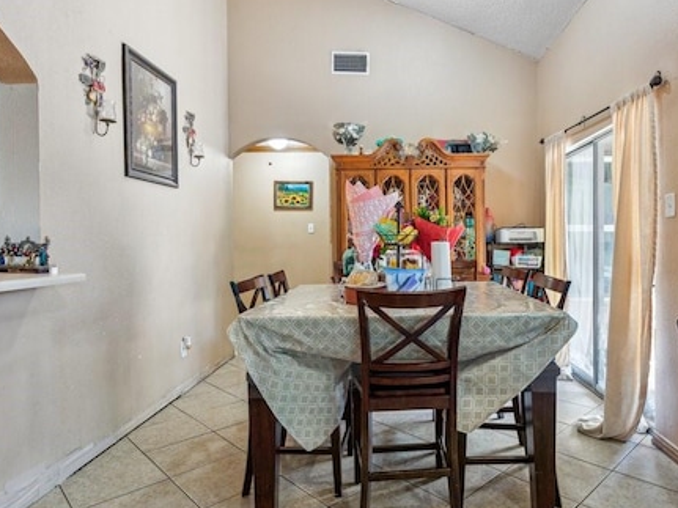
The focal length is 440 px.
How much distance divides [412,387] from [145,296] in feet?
6.89

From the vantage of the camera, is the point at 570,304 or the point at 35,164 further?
the point at 570,304

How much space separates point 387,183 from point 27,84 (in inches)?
97.7

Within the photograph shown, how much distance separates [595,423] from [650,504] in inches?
27.2

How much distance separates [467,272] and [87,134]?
2860 millimetres

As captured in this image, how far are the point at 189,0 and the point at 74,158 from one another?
1.92m

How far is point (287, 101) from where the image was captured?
432 centimetres

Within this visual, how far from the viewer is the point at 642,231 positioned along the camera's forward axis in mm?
2188

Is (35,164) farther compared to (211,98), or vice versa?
(211,98)

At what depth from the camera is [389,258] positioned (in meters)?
2.03

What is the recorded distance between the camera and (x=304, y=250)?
5153 mm

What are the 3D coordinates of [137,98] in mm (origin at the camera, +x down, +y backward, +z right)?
(-1011, -2967, -1271)

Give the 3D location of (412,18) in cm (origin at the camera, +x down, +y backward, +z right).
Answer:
(-230, -409, 73)

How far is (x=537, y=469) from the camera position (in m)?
1.74

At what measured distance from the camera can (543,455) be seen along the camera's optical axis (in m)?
1.74

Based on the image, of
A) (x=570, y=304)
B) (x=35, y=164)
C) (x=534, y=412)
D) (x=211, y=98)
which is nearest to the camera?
(x=534, y=412)

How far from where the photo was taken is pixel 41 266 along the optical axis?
212cm

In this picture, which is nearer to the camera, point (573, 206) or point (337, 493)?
point (337, 493)

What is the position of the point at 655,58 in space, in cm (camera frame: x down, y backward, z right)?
(-104, -209, 169)

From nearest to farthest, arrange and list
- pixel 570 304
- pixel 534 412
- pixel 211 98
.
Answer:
pixel 534 412, pixel 570 304, pixel 211 98

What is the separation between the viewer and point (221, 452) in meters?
2.58

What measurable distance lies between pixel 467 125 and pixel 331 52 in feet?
4.96

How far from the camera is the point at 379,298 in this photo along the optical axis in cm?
157
